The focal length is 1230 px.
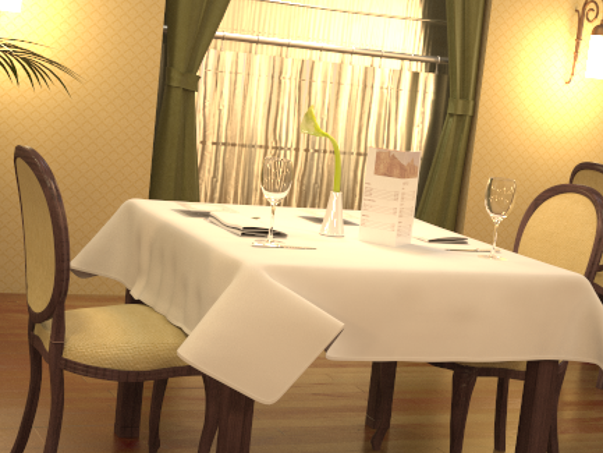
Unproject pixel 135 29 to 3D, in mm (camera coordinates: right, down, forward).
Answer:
(-798, -946, 5995)

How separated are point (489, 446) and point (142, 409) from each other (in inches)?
47.8

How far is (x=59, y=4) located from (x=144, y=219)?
2.40m

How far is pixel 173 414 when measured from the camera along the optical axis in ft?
14.0

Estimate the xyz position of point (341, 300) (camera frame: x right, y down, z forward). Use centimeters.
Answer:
(10, 19, 310)

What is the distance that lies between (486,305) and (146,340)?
2.98 feet

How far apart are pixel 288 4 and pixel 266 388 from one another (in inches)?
151

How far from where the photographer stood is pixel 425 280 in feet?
10.5

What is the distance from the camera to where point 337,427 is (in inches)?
170

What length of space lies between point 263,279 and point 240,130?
3.57 m

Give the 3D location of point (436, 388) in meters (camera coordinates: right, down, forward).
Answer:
(0.55, 0.66, 4.99)

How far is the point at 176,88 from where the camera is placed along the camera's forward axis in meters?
6.15

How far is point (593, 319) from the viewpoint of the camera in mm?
3399

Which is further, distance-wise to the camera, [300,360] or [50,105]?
[50,105]

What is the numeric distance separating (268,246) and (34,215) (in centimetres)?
64

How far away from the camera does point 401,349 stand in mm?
3197

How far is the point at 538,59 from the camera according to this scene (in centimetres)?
693

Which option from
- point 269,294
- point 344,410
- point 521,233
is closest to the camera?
point 269,294

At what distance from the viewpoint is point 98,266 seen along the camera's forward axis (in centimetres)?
399

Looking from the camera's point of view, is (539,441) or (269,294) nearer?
(269,294)

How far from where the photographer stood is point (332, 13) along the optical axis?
6638 millimetres

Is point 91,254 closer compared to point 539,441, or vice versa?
point 539,441

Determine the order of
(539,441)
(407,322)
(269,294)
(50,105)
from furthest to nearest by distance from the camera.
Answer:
(50,105) > (539,441) > (407,322) > (269,294)
